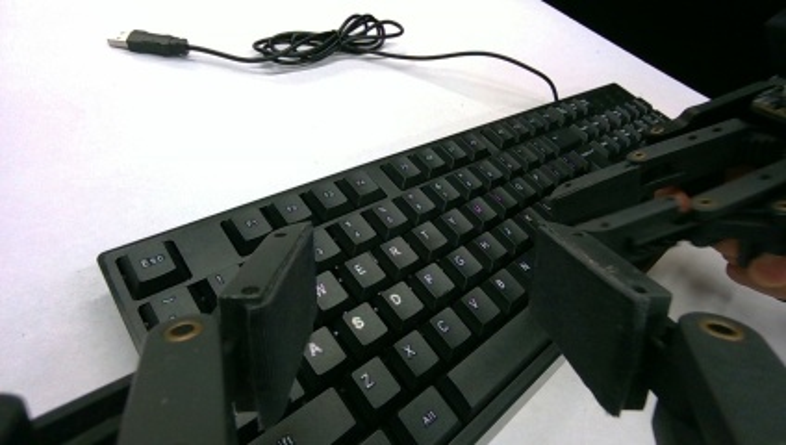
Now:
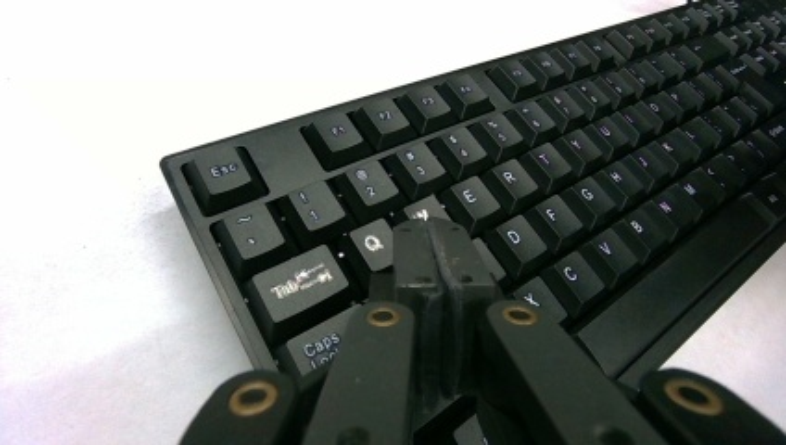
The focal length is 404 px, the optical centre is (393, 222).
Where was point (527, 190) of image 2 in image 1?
[409, 260]
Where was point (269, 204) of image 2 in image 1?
[190, 287]
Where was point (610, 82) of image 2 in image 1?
[483, 169]
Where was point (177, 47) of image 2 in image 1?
[119, 157]
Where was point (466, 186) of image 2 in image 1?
[357, 261]
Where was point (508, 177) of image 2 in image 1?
[394, 251]
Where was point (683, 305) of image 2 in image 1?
[537, 344]
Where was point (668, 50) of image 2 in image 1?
[531, 141]
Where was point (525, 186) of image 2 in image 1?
[407, 257]
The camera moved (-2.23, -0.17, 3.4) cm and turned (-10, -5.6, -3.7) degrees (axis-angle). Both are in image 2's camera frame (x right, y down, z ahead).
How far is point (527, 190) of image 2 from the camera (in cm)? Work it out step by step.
Match in image 1: (409, 260)
Lens distortion: small
With the camera's turn undone = (409, 260) rotated by (10, 5.6, 3.7) degrees = (449, 192)
Parallax in x = 449 - 527 = -78 px
Pixels from centre = 449 - 393 = 56 px
Depth = (focal length · move right - pixels from centre · move ahead) / parallax = (404 · (-2.23) - 56 · 3.4) / (-78) = (-900.92 - 190.4) / (-78) = -1091.32 / (-78) = 14.0 cm
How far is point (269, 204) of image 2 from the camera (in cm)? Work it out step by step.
Match in image 1: (190, 287)
Lens distortion: small
With the camera's turn undone = (190, 287) rotated by (10, 5.6, 3.7) degrees = (238, 203)
Parallax in x = 238 - 269 = -31 px
Pixels from centre = 238 - 393 = -155 px
Depth = (focal length · move right - pixels from centre · move ahead) / parallax = (404 · (-2.23) - (-155) · 3.4) / (-31) = (-900.92 - (-527)) / (-31) = -373.92 / (-31) = 12.1 cm
